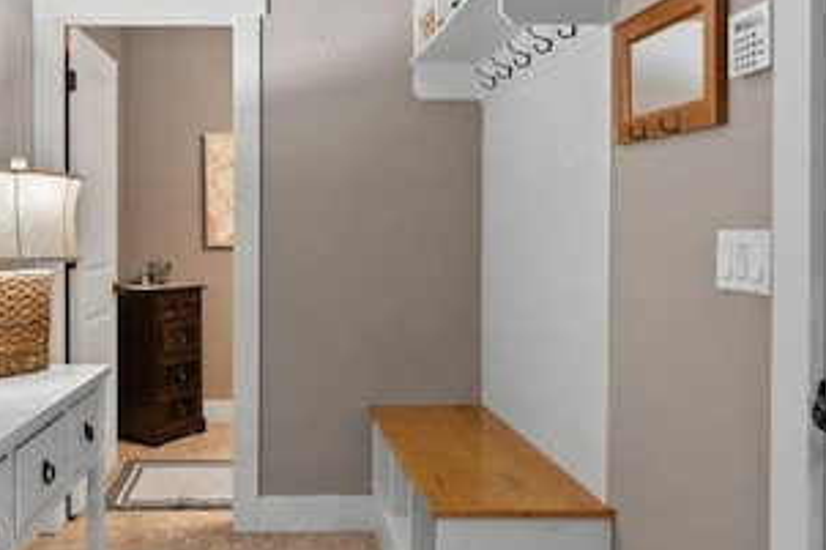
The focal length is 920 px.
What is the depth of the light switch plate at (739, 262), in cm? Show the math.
Edge pixels: (743, 229), (743, 293)
True size ≈ 11.2 cm
Size in pixels = 293 − 229 = 64 px
Distance from the camera = focal length × true size / size in pixels = 920 × 11.2 / 64 = 161.0 cm
